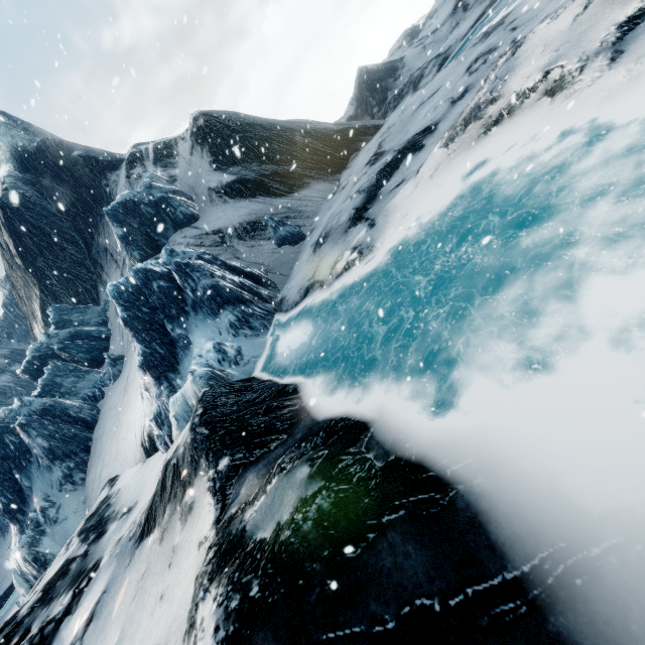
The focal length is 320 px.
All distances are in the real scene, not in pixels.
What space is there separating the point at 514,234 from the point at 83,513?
21234mm

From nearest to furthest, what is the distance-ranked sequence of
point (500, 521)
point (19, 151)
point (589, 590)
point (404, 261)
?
point (589, 590) < point (500, 521) < point (404, 261) < point (19, 151)

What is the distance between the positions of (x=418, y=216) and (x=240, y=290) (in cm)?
861

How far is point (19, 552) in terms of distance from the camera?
15.2 metres

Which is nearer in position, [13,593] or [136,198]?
[136,198]

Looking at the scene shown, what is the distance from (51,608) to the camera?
28.7ft

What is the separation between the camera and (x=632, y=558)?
2.01 meters

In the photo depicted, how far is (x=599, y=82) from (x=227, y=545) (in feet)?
29.3

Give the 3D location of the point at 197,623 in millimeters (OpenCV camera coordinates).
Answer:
(-1291, 3095, 3318)

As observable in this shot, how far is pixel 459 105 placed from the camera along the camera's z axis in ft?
35.1

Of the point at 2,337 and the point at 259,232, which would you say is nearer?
the point at 259,232

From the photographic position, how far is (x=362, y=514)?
3.17 meters

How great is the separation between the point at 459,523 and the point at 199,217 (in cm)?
2194

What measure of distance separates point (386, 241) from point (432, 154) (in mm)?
3251

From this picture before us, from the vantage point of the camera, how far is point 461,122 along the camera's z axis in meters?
8.59

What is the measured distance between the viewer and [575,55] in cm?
607

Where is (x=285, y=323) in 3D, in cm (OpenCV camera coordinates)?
(-132, 2, 1161)

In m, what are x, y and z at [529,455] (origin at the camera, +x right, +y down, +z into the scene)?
(1.84, 1.18, 2.87)

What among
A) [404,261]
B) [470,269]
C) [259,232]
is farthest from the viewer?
[259,232]

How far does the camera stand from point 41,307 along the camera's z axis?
1193 inches

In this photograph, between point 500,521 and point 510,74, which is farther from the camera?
point 510,74

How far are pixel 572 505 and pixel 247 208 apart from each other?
19678 millimetres

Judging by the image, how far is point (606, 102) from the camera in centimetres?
493
